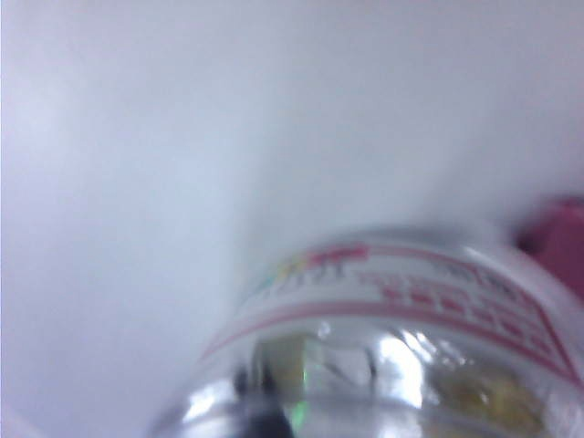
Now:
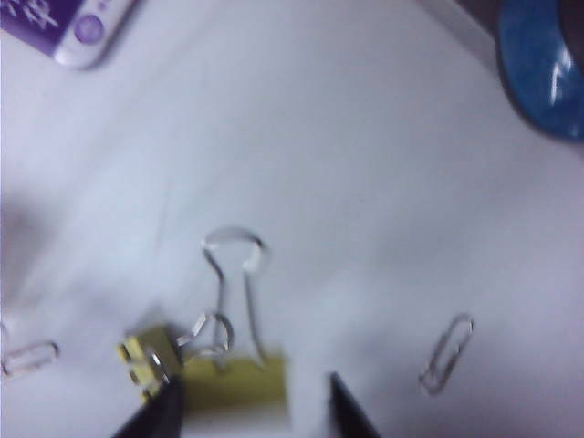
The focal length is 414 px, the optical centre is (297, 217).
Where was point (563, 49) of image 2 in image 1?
out of view
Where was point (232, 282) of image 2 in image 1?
out of view
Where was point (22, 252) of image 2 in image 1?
out of view
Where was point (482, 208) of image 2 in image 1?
out of view
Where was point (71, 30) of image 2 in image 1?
out of view
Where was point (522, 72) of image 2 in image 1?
out of view
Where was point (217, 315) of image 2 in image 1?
out of view
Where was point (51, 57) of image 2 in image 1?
out of view
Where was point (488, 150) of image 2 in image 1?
out of view
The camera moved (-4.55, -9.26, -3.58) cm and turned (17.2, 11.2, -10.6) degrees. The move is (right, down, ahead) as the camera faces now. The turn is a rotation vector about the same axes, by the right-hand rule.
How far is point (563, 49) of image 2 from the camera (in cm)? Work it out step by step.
Same point in image 1: out of view, so can't triangulate
Estimated depth ≈ 10.5 cm
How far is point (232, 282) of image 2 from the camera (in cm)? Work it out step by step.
Same point in image 1: out of view, so can't triangulate
Estimated depth ≈ 14.4 cm
